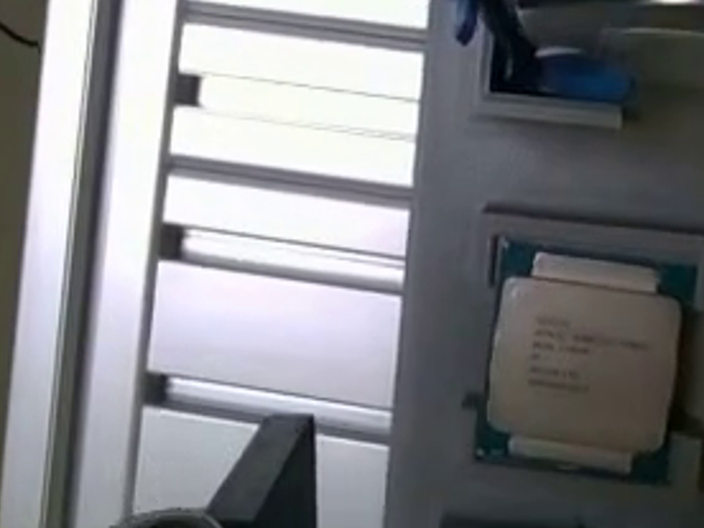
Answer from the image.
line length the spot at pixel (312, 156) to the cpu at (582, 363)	86mm
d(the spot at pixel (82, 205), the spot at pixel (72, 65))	37mm
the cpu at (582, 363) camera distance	231mm
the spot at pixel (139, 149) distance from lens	269mm
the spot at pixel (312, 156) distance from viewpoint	259mm
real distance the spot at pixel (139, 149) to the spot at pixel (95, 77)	22mm
